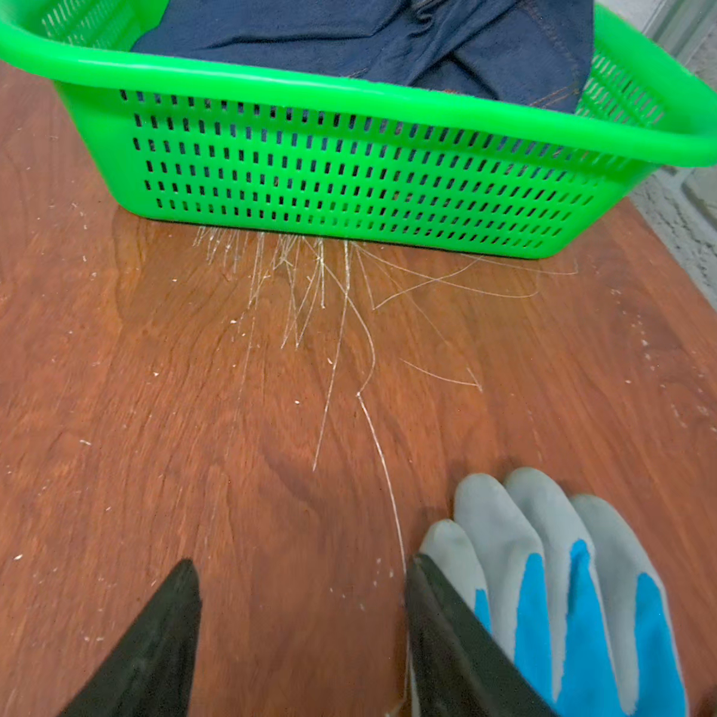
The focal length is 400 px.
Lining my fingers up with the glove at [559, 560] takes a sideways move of 0.087 m right.
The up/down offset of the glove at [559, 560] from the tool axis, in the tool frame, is 0.036 m down.
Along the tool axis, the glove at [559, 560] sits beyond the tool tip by 0.035 m.
